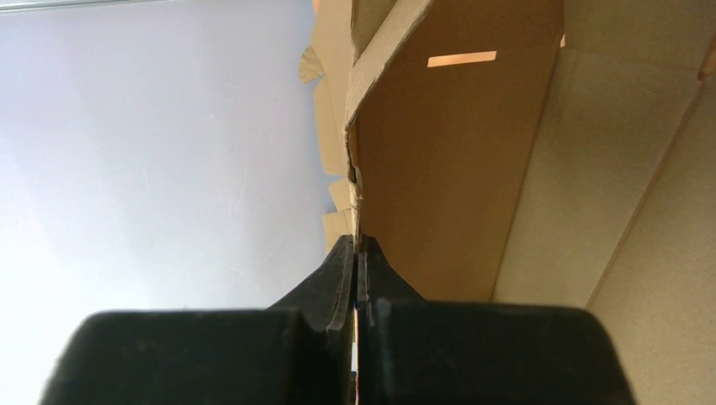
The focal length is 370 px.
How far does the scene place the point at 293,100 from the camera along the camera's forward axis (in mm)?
686

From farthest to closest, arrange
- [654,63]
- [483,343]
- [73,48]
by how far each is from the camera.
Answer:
[73,48] > [654,63] > [483,343]

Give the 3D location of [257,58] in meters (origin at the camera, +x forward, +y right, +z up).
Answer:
(0.656, -0.182, 0.261)

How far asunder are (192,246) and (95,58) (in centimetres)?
35.5

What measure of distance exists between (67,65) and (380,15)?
690 millimetres

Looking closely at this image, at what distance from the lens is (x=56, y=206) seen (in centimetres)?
61.4

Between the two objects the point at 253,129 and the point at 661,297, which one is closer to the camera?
the point at 661,297

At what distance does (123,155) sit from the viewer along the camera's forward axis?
627 millimetres

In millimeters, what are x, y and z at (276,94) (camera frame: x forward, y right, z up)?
(675, -152, 202)

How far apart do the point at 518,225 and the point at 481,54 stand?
3.85 inches

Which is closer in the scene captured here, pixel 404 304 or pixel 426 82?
pixel 404 304

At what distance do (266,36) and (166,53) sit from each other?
0.568 ft

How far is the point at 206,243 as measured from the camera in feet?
2.278

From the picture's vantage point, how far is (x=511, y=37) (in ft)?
0.514

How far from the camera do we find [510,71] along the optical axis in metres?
0.164

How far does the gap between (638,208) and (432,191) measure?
0.082 metres

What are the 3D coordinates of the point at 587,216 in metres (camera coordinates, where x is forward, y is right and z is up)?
(0.165, 0.104, -0.006)

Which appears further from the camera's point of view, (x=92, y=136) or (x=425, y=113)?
(x=92, y=136)

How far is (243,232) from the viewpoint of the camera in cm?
70.9

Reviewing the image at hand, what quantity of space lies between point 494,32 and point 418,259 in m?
0.114

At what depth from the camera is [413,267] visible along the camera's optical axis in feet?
0.652

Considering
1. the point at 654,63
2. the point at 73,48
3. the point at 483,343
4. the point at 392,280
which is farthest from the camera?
the point at 73,48

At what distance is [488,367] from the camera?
0.031 metres
